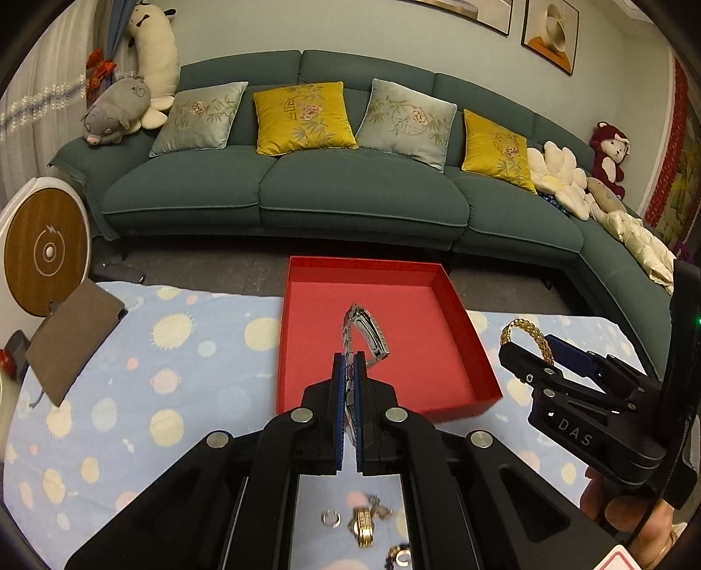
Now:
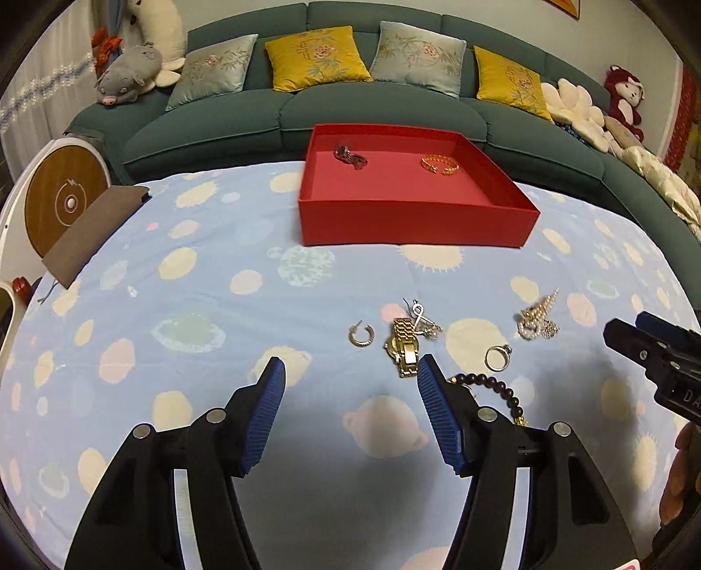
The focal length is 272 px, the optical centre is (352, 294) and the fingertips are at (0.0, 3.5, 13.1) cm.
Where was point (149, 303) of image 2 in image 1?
[149, 465]
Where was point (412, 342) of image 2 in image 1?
[369, 527]
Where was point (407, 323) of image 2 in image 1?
[366, 512]
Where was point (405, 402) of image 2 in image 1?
[362, 562]
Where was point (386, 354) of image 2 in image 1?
[349, 532]
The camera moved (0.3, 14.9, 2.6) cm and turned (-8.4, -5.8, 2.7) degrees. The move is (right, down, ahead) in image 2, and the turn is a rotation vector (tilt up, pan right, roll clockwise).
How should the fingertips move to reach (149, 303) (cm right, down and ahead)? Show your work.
In image 1: (149, 465)
Lens distortion: too large to triangulate
Depth ≈ 20.0 cm
Right of the camera ≈ -18.7 cm
Down from the camera ≈ 0.8 cm
Offset = (right, down, depth) - fingertips = (-18.7, 0.8, 20.0) - (0.0, 3.5, 13.1) = (-18.7, -2.7, 6.9) cm
Would closing now pinch that exact spot? no
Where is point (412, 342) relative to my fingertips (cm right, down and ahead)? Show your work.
In image 1: (369, 527)
Lens distortion: too large to triangulate
Depth ≈ 17.8 cm
Right of the camera ≈ 4.1 cm
Down from the camera ≈ 3.2 cm
Offset = (right, down, depth) - fingertips = (4.1, 3.2, 17.8) - (0.0, 3.5, 13.1) = (4.1, -0.3, 4.7) cm
Would closing now pinch that exact spot? no
